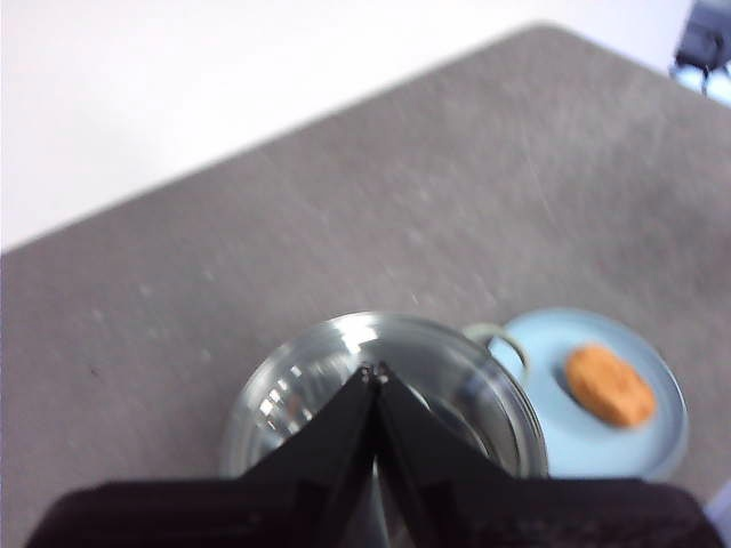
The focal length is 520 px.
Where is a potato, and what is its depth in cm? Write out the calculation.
Position in the image: (609, 384)
Endpoints: (589, 413), (628, 361)
Size in the image = sqrt((628 - 589)^2 + (413 - 361)^2) = 65 px
Real size ≈ 6.5 cm
Depth = focal length * real size / size in the image = 520 * 6.5 / 65 = 52.0 cm
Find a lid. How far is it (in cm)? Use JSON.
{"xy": [310, 381], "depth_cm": 46.2}
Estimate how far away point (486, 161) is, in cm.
84.3
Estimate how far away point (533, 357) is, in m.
0.591
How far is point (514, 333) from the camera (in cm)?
60.8
